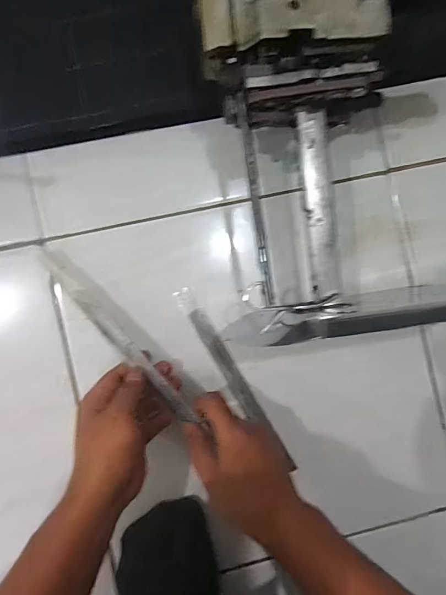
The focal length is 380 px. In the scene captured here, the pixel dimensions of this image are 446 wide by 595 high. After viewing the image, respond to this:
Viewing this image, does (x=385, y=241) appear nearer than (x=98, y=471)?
No

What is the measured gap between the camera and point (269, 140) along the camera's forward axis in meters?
0.427

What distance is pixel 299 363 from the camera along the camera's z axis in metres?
0.444

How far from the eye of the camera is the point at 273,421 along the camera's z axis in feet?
1.446

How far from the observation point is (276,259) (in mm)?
448

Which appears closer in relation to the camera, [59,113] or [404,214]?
[59,113]

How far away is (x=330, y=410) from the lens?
17.75 inches

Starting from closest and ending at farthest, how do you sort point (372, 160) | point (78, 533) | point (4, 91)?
point (78, 533)
point (4, 91)
point (372, 160)

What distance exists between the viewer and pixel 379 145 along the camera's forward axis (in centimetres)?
44.9

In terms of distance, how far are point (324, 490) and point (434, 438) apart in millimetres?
145

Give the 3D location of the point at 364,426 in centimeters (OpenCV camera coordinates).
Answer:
(16.7, 15.2, 45.3)

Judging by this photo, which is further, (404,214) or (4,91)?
(404,214)

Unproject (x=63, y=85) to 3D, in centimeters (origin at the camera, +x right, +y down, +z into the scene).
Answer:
(-16.7, -22.1, 40.0)

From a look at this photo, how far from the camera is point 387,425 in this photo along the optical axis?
45.2cm

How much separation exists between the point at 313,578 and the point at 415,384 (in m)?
0.253

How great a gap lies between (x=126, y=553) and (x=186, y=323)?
25.2 cm

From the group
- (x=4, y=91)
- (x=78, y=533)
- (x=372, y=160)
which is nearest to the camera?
(x=78, y=533)

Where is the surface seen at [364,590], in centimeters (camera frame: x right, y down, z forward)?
(10.1, 20.8, 27.2)

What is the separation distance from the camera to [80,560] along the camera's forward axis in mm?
295

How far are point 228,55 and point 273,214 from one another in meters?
0.169

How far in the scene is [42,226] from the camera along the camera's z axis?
42.0cm

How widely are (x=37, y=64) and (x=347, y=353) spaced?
45.1 centimetres

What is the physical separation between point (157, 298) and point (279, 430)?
205 mm
